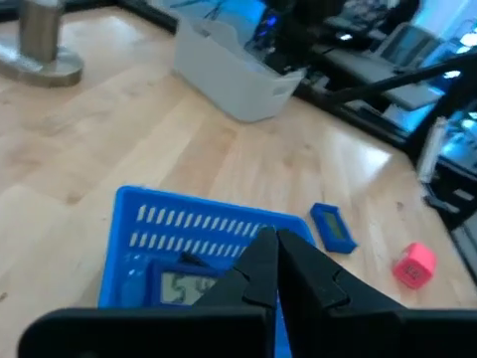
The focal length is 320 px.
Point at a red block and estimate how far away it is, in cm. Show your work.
Position in the image: (414, 268)
Endpoints: (403, 254), (428, 279)
Size in pixels = √((428 - 403)² + (279 - 254)²) = 35 px
Actual size ≈ 3.7 cm
Distance = focal length · actual size / size in pixels = 320 · 3.7 / 35 = 33.8 cm
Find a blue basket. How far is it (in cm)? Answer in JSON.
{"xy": [167, 224], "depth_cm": 24.2}
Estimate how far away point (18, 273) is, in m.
0.204
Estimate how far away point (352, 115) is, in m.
0.751
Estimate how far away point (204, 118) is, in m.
0.469
